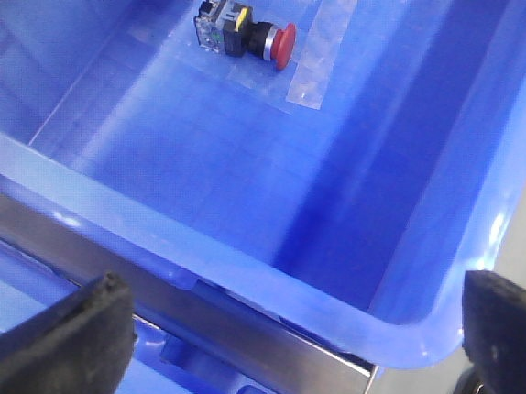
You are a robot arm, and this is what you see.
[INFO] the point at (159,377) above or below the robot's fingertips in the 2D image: below
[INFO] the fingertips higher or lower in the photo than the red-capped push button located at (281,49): lower
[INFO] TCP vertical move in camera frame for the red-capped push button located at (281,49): up
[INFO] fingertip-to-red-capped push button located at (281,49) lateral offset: 6 millimeters left
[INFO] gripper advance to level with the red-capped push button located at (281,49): 302 millimeters
